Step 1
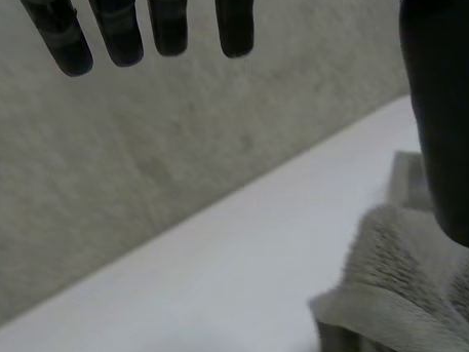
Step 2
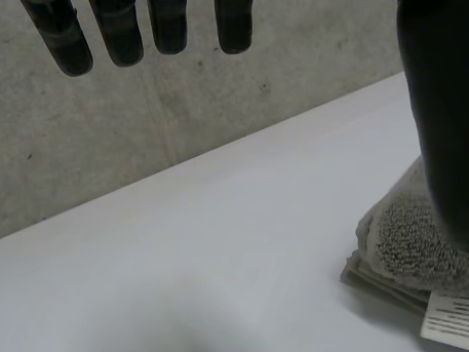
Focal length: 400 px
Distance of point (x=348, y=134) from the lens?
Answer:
around 0.61 m
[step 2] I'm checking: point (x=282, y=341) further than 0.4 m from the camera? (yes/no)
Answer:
no
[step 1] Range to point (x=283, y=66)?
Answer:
around 0.78 m
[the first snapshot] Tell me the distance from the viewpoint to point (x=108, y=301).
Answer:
around 0.51 m
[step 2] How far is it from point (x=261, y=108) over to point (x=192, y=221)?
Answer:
around 0.37 m
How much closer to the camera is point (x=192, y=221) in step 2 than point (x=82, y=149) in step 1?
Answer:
0.13 m
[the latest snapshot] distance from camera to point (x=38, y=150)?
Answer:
around 0.62 m
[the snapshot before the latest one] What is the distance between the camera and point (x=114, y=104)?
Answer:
around 0.63 m
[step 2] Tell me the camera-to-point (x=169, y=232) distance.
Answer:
around 0.47 m
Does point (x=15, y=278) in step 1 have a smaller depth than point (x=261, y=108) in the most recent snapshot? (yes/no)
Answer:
yes
